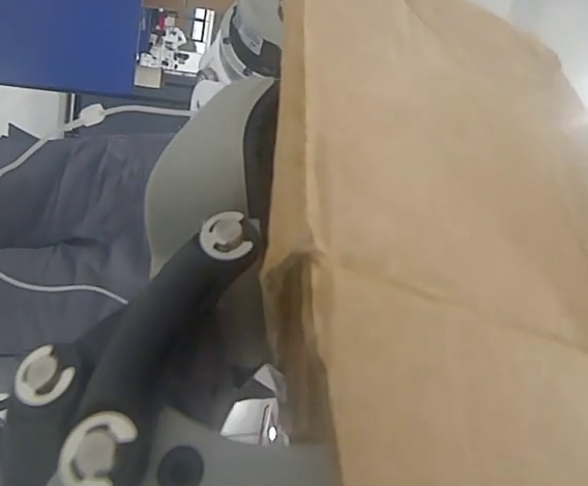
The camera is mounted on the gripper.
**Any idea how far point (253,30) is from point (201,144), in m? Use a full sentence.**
The straight-line distance between point (253,30) and point (201,144) is 0.196 m.

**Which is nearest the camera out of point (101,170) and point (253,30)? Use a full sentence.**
Weighing point (101,170) against point (253,30) for camera distance, the nearer is point (253,30).

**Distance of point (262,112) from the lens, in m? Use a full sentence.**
The distance from the camera to point (262,112) is 0.106 m.

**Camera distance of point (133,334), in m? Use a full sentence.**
Point (133,334) sits 0.078 m from the camera.

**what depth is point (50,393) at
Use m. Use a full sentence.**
The distance from the camera to point (50,393) is 0.074 m.

